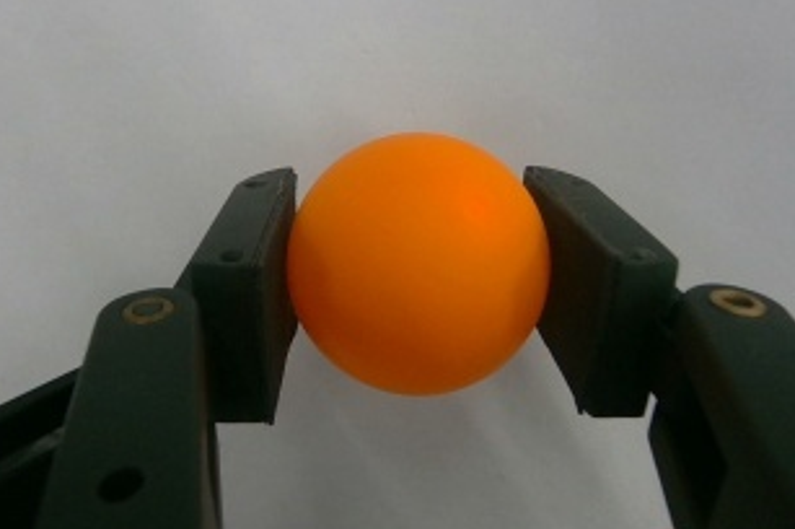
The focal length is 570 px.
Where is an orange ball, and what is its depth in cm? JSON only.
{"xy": [418, 252], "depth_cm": 8.3}
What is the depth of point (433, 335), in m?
0.084
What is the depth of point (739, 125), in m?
0.132
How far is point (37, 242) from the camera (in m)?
0.134
